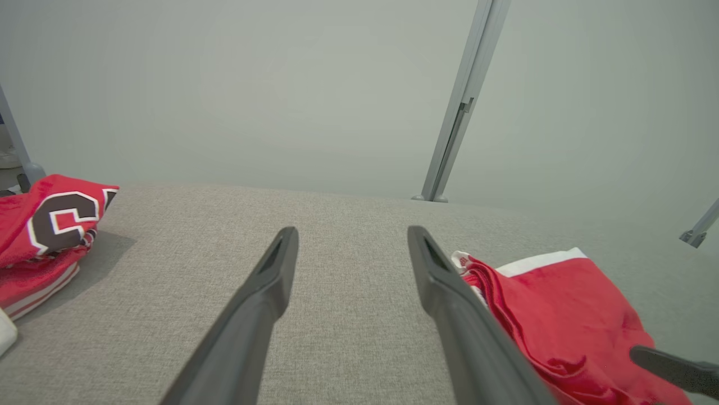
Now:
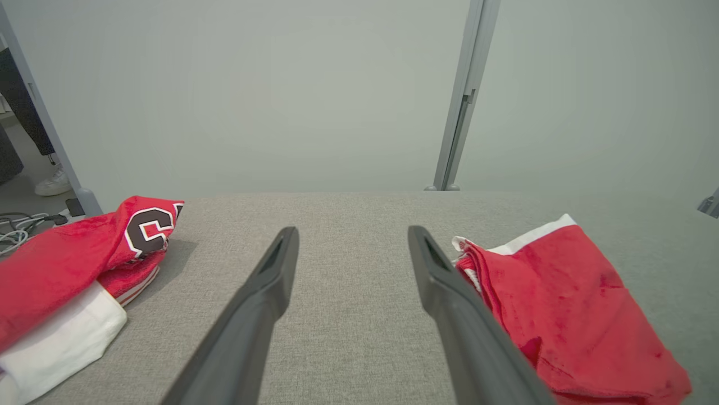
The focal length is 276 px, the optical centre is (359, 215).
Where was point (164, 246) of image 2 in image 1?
[86, 242]
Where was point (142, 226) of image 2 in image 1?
[54, 214]
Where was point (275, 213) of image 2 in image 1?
[240, 211]
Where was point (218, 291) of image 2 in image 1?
[147, 306]
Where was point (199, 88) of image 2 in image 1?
[173, 62]
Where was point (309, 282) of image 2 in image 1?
hidden
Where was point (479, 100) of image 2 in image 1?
[476, 110]
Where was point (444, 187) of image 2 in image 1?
[432, 197]
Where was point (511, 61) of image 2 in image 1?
[512, 72]
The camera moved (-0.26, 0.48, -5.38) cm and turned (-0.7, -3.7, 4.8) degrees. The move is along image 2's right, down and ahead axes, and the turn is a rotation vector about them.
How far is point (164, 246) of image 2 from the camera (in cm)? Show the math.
In image 1: (86, 242)
Lens distortion: too large to triangulate
Estimated depth: about 26.3 cm
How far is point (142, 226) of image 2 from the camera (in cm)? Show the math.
In image 1: (54, 214)
Lens distortion: too large to triangulate
Estimated depth: about 25.5 cm
